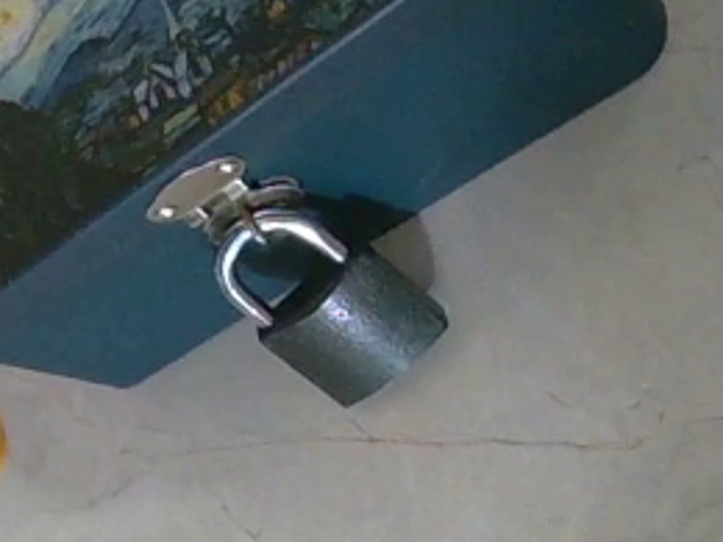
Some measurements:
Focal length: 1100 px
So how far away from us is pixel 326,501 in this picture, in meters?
approx. 0.26 m

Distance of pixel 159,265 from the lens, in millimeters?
approx. 237 mm

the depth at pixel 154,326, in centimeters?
approx. 26 cm

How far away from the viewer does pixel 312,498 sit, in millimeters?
approx. 259 mm

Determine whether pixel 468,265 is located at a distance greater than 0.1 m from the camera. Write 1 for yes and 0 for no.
1

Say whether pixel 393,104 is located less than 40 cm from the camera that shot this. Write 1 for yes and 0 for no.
1

